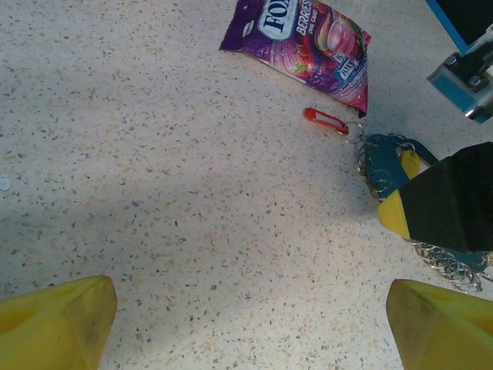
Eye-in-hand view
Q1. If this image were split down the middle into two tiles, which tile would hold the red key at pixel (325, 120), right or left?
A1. right

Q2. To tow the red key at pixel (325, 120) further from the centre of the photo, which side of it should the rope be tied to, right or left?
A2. right

